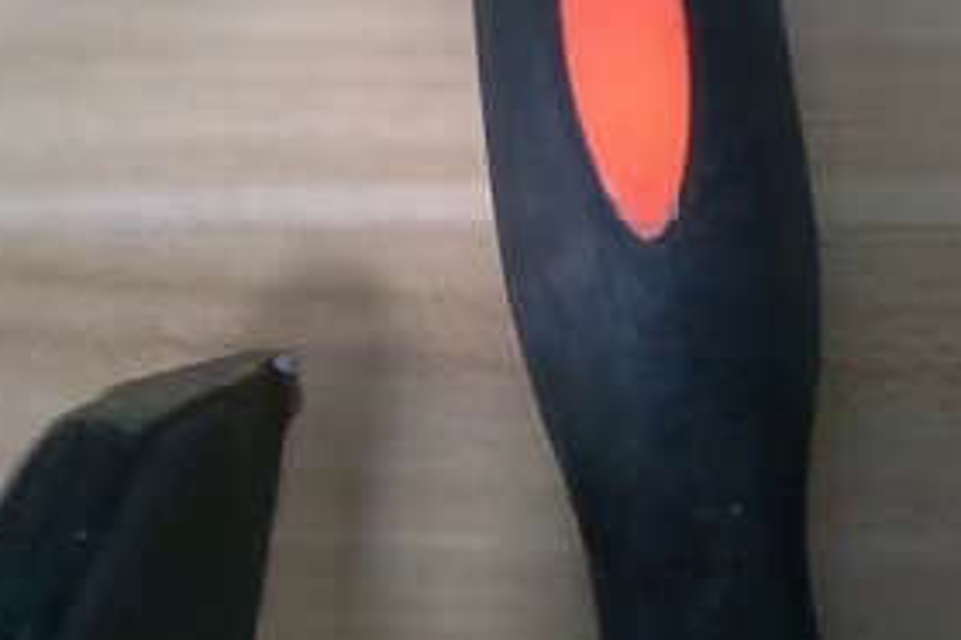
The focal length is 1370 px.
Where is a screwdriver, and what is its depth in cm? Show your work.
Position in the image: (632, 49)
Opposite edges: (542, 411), (817, 368)
Size in the image = √((817 − 542)² + (411 − 368)²) = 278 px
True size ≈ 2.0 cm
Distance from the camera = focal length × true size ÷ size in the image = 1370 × 2.0 ÷ 278 = 9.9 cm
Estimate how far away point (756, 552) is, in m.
0.095
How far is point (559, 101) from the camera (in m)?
0.100
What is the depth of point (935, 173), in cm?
11.6
